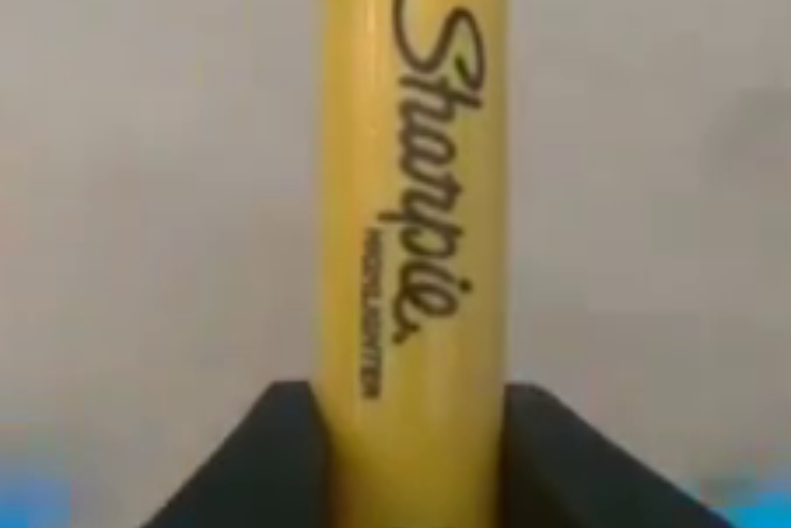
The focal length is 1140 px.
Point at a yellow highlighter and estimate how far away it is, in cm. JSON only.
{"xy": [407, 166], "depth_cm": 9.6}
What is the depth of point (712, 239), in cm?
21.6
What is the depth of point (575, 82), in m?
0.217
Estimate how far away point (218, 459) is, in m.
0.090
